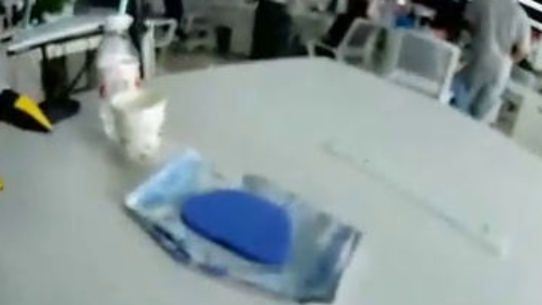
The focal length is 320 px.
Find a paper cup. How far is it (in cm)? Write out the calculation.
Position in the image: (144, 121)
Edges: (115, 124), (162, 124)
Apparent span = 162 - 115 = 47 px
Actual span ≈ 5.3 cm
Distance from the camera = focal length × actual span / apparent span = 320 × 5.3 / 47 = 36.1 cm
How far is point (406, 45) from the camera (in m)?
1.742
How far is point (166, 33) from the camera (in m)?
2.616
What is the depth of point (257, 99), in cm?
59.9
